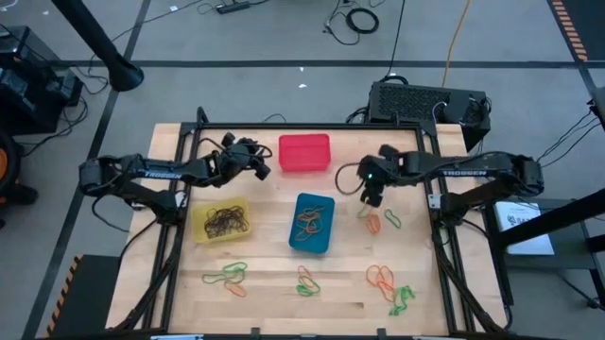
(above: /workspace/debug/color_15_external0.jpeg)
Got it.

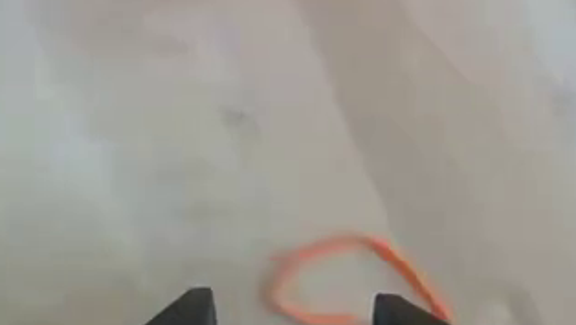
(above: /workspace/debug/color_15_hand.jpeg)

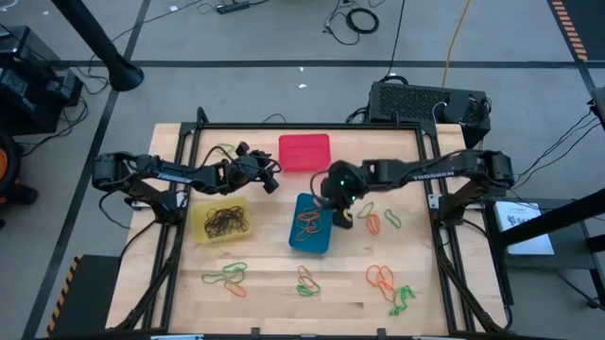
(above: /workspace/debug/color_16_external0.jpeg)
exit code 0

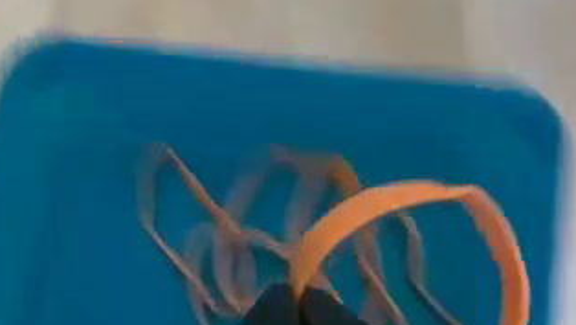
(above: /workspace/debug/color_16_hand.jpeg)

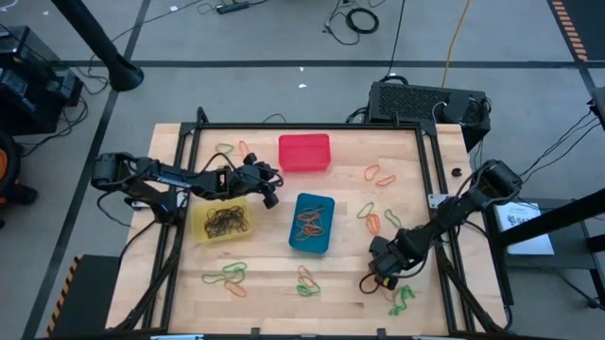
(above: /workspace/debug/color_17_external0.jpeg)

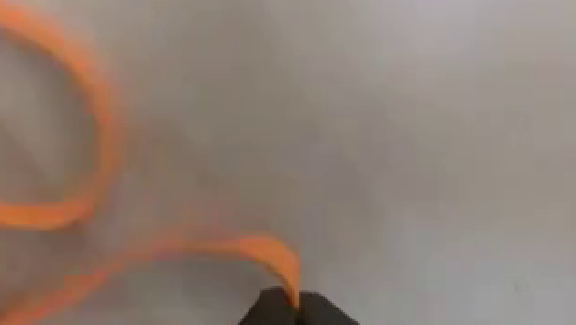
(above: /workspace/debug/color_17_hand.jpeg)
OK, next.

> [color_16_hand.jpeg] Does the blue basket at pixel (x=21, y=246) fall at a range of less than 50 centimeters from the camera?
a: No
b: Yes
b
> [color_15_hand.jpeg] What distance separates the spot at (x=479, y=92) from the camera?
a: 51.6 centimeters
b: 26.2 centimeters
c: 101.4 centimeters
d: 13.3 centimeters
b
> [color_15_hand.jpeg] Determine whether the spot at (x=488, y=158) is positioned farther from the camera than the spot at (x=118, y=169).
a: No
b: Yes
b
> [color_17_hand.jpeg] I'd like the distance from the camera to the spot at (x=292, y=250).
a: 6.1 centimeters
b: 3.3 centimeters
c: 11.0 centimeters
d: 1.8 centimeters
c
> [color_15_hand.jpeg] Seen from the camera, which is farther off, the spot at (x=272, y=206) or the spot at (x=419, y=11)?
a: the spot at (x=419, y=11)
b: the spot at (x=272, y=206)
a
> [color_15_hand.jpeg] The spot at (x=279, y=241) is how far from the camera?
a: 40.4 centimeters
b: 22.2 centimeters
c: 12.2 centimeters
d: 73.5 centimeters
b
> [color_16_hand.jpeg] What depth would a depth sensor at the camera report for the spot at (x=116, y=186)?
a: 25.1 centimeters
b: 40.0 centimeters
a
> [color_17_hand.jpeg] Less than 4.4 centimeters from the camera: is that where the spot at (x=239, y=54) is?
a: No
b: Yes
a
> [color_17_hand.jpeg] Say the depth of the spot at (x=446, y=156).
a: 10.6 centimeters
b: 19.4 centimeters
a
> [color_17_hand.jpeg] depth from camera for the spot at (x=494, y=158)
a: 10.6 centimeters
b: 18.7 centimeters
a
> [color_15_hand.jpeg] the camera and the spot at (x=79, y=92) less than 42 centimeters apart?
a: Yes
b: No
a
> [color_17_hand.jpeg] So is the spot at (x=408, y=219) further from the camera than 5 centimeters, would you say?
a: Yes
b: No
a
